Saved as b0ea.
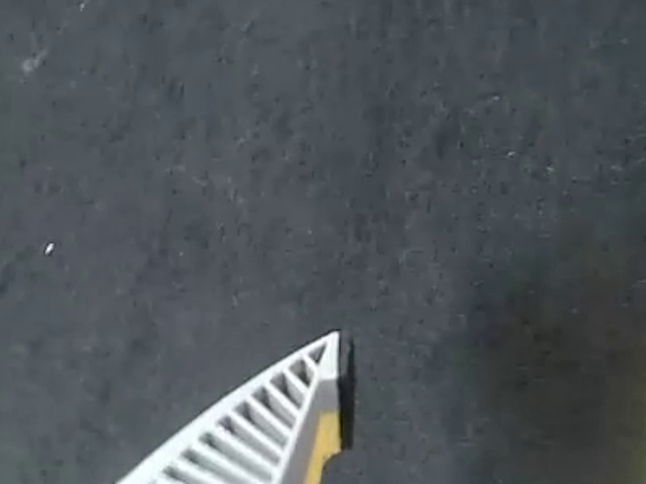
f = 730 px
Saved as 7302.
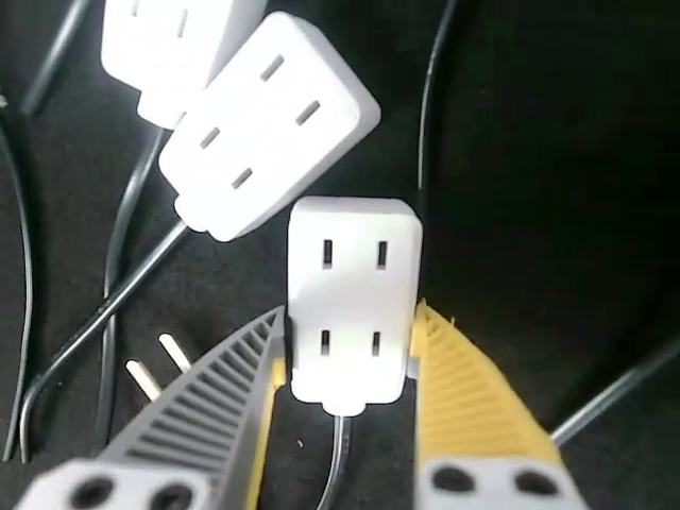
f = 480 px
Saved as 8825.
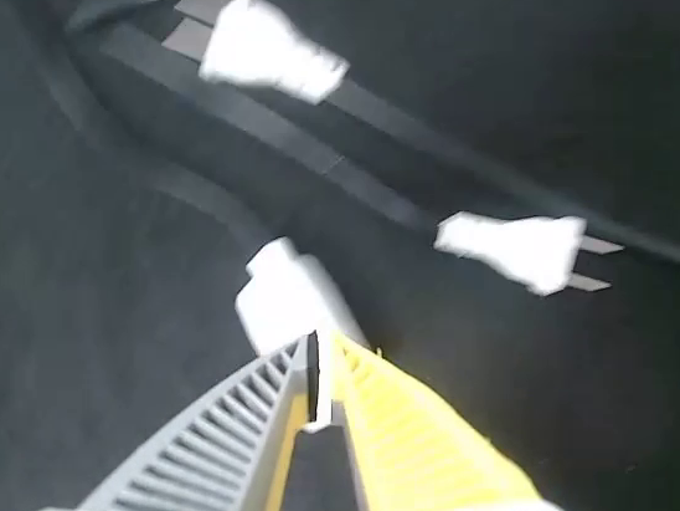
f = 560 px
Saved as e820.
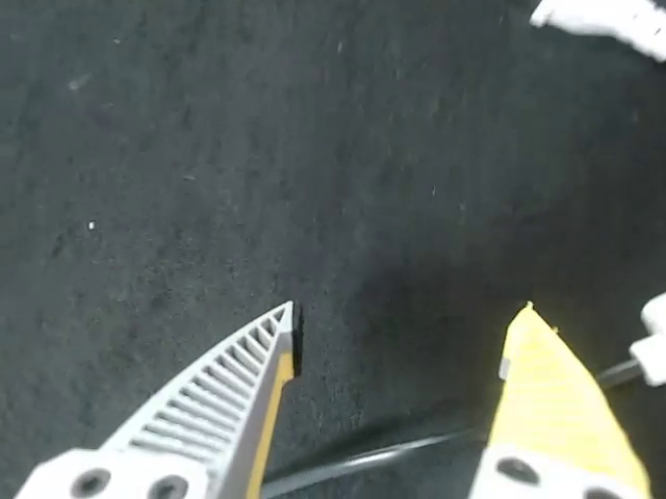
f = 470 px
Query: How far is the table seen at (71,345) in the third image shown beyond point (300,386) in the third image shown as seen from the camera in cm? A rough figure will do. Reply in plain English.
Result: The difference in camera distance, the table seen at (71,345) in the third image shown minus point (300,386) in the third image shown, is 9 cm.
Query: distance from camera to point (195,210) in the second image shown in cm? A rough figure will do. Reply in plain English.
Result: From the lens, point (195,210) in the second image shown is about 12 cm away.
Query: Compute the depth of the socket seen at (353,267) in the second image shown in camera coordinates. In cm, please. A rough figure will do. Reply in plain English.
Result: The distance from the camera to the socket seen at (353,267) in the second image shown is 10 cm.
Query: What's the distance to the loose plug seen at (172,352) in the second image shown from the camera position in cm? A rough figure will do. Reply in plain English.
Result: The z-distance from the camera to the loose plug seen at (172,352) in the second image shown is 15 cm.
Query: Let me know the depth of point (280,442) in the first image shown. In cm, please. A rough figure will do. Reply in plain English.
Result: The distance from the camera to point (280,442) in the first image shown comes out to 10 cm.
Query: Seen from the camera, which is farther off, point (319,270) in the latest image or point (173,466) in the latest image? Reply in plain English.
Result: Comparing point (319,270) in the latest image with point (173,466) in the latest image, the object at greater depth is point (319,270) in the latest image.
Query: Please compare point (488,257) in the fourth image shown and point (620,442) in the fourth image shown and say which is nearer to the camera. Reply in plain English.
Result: Between point (488,257) in the fourth image shown and point (620,442) in the fourth image shown, the one more in the foreground is point (620,442) in the fourth image shown.
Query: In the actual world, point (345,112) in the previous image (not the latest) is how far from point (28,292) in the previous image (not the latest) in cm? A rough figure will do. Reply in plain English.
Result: distance from point (345,112) in the previous image (not the latest) to point (28,292) in the previous image (not the latest) is roughly 13 cm
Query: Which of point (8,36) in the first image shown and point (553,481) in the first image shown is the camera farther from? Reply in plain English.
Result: Of the two, point (8,36) in the first image shown and point (553,481) in the first image shown, the farther is point (8,36) in the first image shown.
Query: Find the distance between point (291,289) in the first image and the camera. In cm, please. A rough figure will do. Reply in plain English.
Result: The range from the camera to point (291,289) in the first image is 17 cm.
